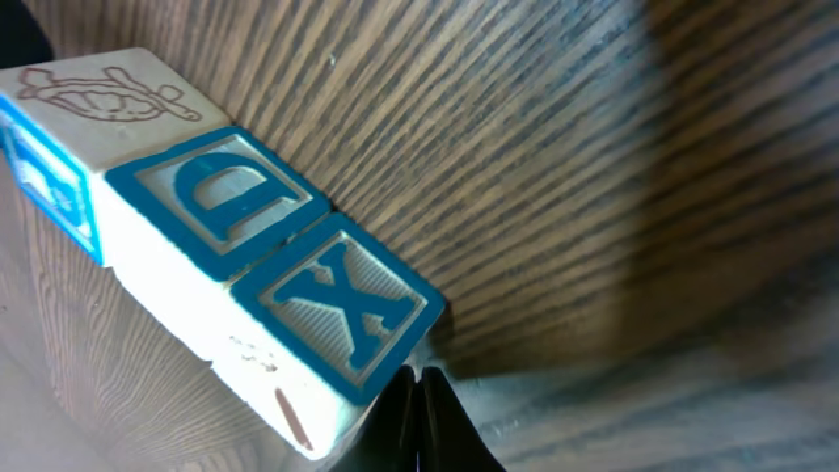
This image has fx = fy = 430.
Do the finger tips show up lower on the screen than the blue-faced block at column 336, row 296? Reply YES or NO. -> YES
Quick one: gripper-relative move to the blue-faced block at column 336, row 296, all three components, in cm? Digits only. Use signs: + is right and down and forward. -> [-1.4, -2.9, -0.7]
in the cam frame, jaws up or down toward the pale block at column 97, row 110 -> up
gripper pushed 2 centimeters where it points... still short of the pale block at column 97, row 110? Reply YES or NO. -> NO
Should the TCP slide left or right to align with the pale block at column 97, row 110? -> left
